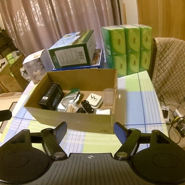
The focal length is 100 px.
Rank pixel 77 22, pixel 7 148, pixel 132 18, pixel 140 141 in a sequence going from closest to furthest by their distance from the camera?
pixel 7 148 < pixel 140 141 < pixel 132 18 < pixel 77 22

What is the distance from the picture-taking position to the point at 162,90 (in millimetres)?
667

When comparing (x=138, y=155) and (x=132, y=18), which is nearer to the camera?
(x=138, y=155)

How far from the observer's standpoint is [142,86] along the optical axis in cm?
48.0

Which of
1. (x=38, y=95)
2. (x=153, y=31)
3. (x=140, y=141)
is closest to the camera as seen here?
(x=140, y=141)

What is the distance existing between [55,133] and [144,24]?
2.135 feet

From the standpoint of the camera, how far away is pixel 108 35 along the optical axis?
1.320ft

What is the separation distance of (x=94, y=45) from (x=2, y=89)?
1488 mm

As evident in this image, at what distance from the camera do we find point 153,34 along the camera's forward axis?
1.584 feet

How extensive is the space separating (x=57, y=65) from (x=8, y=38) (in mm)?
1770

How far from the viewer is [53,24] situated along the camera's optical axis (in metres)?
1.172

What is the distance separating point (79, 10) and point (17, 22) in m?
1.037

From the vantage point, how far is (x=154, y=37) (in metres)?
0.492

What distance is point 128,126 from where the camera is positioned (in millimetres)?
356

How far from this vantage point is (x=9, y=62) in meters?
1.144

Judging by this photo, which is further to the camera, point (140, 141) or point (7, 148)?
point (140, 141)

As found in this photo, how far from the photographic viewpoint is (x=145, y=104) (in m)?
0.409

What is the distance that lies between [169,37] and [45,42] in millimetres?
1585

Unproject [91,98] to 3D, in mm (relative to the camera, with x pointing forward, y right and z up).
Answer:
(439, -4, -24)

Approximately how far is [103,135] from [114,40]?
385 mm

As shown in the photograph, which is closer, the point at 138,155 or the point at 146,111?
the point at 138,155

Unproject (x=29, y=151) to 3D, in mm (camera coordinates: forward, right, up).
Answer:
(51, -39, -36)

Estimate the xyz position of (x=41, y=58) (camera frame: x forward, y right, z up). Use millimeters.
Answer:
(546, -290, 202)
